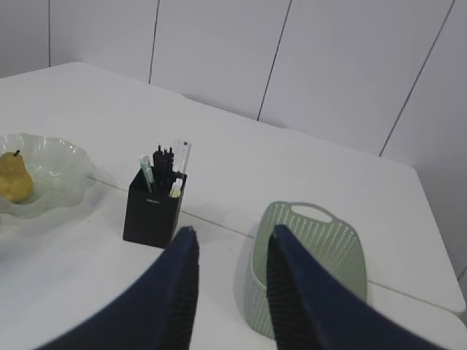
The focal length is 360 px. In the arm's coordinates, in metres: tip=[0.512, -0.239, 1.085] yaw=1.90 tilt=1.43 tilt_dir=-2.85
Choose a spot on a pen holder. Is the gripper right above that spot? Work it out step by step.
Pen holder: at (152, 213)
Spot straight below the gripper: below the image
Error right in the image: about -0.046 m
Error up in the image: about 0.326 m
Image right, in the arm's axes = (cos(yaw), sin(yaw)) = (cos(1.90), sin(1.90)) = (-0.323, 0.946)
Image up, in the arm's axes = (-sin(yaw), cos(yaw)) = (-0.946, -0.323)
Move = error right * image right + error up * image up = -0.046 * (-0.323, 0.946) + 0.326 * (-0.946, -0.323) = (-0.294, -0.149) m
New position = tip + move = (0.512, -0.239) + (-0.294, -0.149) = (0.218, -0.388) m
Length of the move = sqrt((-0.294)^2 + (-0.149)^2) = 0.330 m
Lined up (within 0.02 m)? 0.330 >= 0.02, so no
